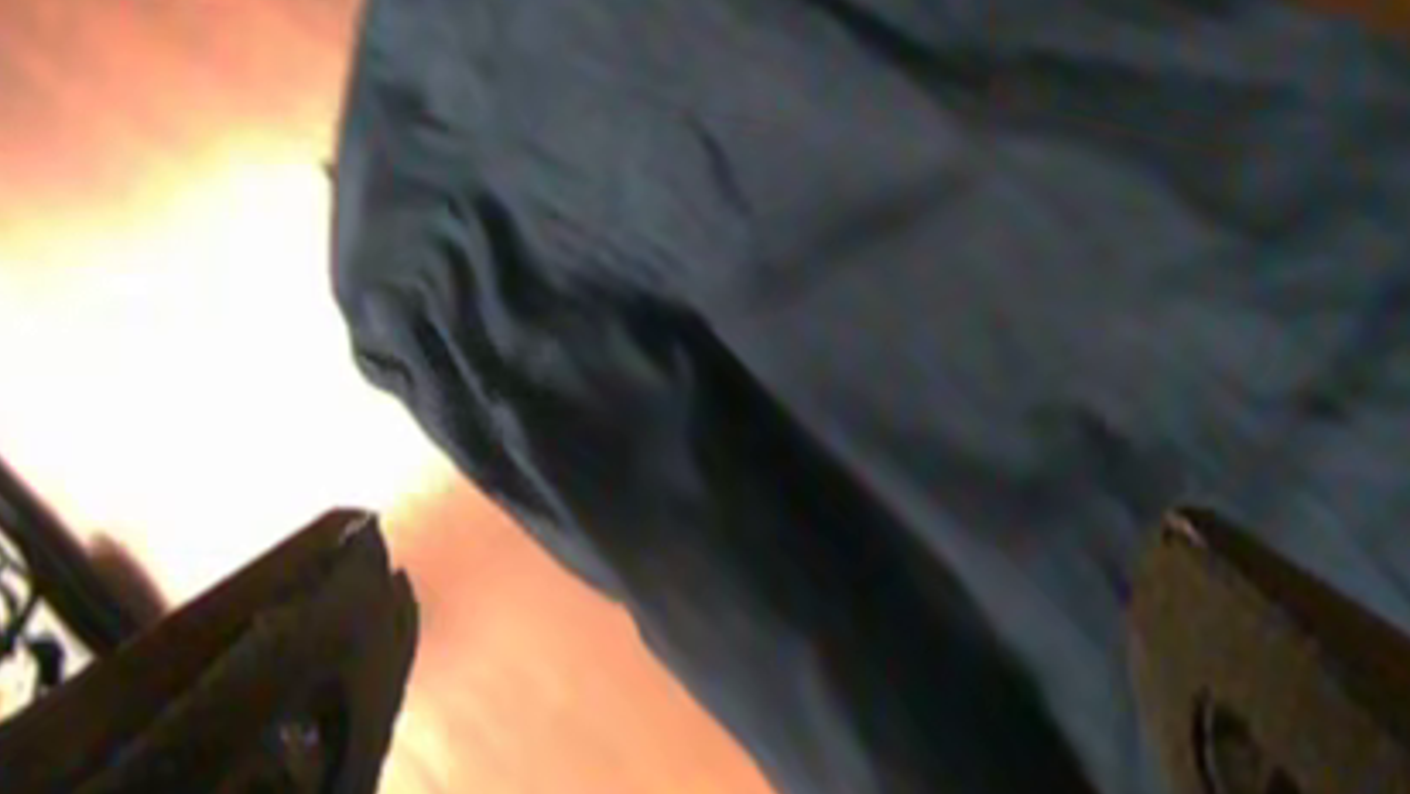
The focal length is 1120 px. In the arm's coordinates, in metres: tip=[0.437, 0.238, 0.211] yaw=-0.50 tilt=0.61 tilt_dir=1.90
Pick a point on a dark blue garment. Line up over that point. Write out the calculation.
Dark blue garment: pixel (908, 241)
Spot straight below the gripper: (1154, 393)
Gap right in the picture ≈ -0.068 m
Gap up in the picture ≈ 0.039 m
Picture right, in the arm's axes = (cos(yaw), sin(yaw)) = (cos(-0.50), sin(-0.50)) = (0.878, -0.479)
Picture up, in the arm's axes = (-sin(yaw), cos(yaw)) = (0.479, 0.878)
Move = gap right × picture right + gap up × picture up = -0.068 × (0.878, -0.479) + 0.039 × (0.479, 0.878) = (-0.041, 0.067) m
Target = tip + move = (0.437, 0.238) + (-0.041, 0.067) = (0.396, 0.305) m
Length of the move = √((-0.041)² + 0.067²) = 0.079 m
Lined up before the move (within 0.02 m)? 0.079 ≥ 0.02, so no
